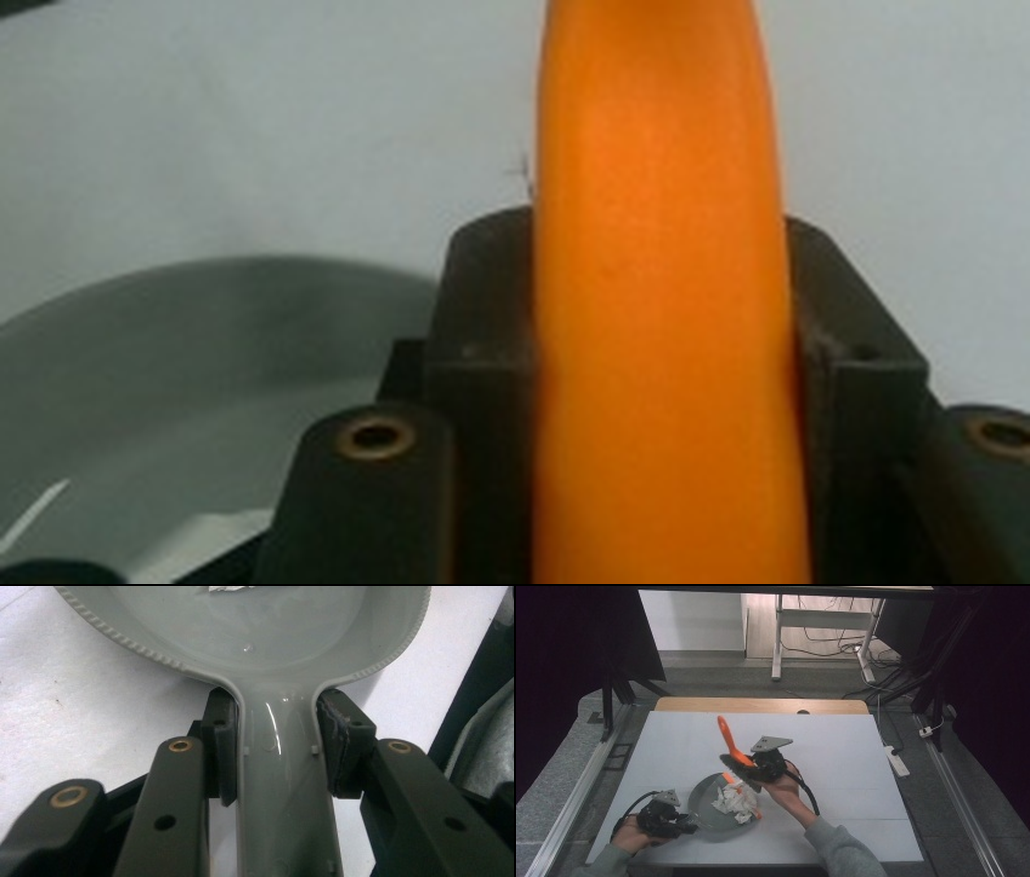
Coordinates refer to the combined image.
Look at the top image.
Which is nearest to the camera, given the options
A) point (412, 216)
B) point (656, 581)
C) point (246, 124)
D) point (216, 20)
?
point (656, 581)

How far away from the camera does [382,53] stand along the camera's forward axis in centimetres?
33.8

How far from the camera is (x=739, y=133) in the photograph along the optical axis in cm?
8.6

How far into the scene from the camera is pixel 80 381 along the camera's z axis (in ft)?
0.803

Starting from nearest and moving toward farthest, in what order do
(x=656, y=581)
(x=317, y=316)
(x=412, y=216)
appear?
(x=656, y=581), (x=317, y=316), (x=412, y=216)

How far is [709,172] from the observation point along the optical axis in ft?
0.275

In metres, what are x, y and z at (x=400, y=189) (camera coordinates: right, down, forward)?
(-0.035, -0.032, 0.291)

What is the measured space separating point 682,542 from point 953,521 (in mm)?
20

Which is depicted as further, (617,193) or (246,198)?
(246,198)

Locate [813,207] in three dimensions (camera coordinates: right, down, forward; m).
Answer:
(0.086, -0.025, 0.269)

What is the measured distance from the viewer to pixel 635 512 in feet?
0.247

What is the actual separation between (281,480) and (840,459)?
0.176 m

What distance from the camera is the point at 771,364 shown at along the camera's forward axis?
0.079 metres

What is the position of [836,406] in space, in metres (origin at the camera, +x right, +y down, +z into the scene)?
(0.026, 0.009, 0.075)

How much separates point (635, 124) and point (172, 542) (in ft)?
0.581

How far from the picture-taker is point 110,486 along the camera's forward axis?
23.3 cm

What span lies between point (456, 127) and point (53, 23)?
18.4cm

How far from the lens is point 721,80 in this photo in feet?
0.285

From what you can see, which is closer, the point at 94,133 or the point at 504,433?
the point at 504,433

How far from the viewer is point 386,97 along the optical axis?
0.320 metres

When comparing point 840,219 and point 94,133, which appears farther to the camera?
point 94,133

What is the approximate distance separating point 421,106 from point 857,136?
14.1 centimetres

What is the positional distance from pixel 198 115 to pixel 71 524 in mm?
151
